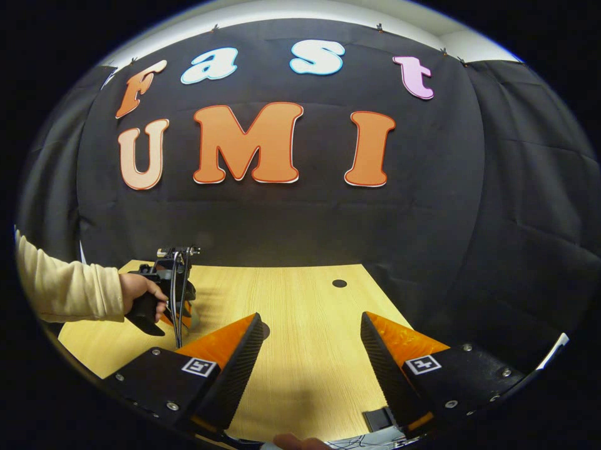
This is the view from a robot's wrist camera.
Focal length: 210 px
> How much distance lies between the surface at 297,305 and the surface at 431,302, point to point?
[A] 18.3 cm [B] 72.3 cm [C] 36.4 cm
B
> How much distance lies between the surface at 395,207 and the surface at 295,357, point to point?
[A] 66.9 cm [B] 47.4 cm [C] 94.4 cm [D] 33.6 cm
A
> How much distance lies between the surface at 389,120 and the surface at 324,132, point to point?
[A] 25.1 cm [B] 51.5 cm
A
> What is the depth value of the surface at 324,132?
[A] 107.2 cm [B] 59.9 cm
B
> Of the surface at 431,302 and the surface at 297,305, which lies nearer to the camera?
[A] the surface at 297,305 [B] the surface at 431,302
A
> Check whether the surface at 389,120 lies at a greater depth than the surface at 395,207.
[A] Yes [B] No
B
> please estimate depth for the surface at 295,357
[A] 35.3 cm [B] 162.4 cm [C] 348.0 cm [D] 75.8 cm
A
